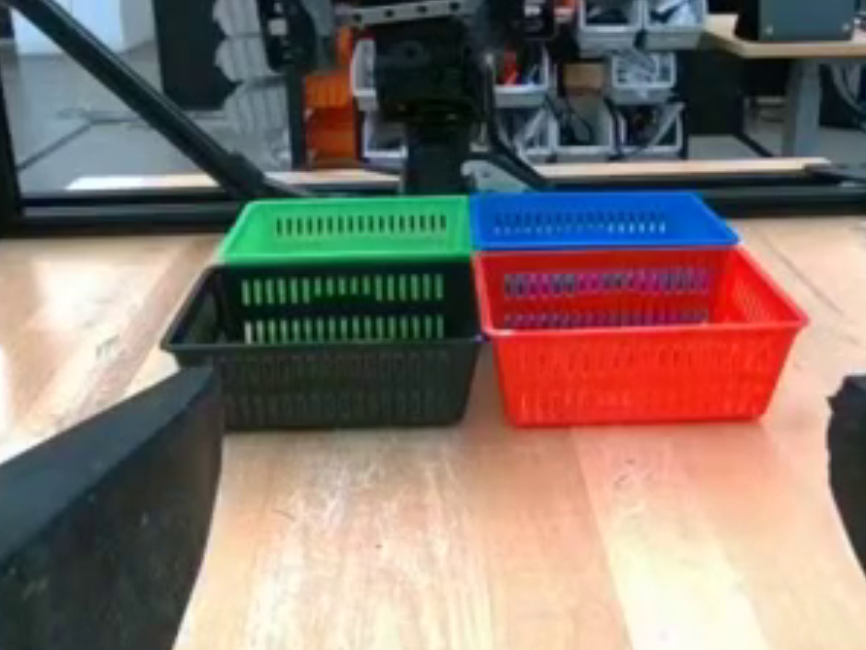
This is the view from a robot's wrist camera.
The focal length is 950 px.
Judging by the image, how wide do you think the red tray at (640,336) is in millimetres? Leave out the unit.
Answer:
141
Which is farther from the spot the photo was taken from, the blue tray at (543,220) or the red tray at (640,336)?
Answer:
blue tray
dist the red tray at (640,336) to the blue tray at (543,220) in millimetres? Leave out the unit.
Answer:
186
